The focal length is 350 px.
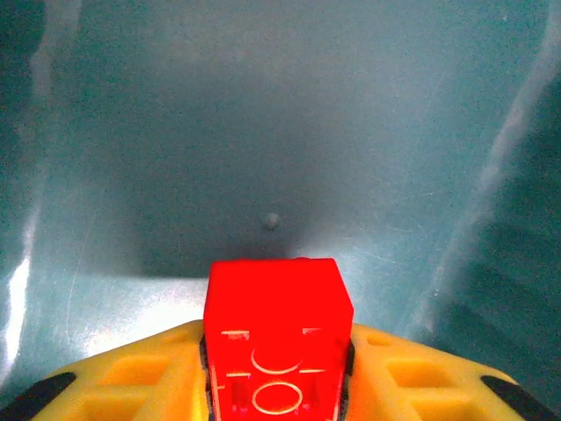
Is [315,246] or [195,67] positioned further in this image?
[315,246]

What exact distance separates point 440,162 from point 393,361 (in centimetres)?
6.8

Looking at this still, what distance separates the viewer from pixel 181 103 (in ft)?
0.301

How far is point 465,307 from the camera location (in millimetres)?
116

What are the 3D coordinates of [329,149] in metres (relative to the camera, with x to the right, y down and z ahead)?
(0.016, -0.019, 0.102)

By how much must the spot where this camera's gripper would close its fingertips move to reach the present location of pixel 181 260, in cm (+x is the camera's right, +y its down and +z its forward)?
(-2.9, -2.0, 1.1)

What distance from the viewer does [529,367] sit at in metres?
0.095

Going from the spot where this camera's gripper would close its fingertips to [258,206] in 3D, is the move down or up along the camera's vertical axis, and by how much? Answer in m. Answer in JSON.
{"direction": "up", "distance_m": 0.036}

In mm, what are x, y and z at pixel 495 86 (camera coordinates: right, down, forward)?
(68, -39, 105)

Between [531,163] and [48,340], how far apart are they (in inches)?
6.28

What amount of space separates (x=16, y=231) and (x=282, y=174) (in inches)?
2.94

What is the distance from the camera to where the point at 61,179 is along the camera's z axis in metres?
0.091

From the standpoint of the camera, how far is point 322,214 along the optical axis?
0.354 feet

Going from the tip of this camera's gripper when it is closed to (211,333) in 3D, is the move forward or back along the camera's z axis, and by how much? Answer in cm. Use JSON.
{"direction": "back", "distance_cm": 2.0}

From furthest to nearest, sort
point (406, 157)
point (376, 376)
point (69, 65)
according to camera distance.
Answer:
point (406, 157)
point (69, 65)
point (376, 376)

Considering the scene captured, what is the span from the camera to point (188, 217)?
101 millimetres

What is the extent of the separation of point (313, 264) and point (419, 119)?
2.22 inches

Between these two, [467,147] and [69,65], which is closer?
[69,65]

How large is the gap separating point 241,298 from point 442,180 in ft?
0.250

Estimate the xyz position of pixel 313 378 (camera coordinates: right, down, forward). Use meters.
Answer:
(0.009, 0.039, 0.081)

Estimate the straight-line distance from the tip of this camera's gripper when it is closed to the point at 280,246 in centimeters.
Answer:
2.8

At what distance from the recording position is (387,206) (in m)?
0.111

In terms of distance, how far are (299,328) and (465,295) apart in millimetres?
73

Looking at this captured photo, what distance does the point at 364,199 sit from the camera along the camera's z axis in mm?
109

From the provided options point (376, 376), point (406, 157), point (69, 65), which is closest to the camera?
point (376, 376)

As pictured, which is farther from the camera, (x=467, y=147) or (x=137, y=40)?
(x=467, y=147)

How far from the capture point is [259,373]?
7.9 cm
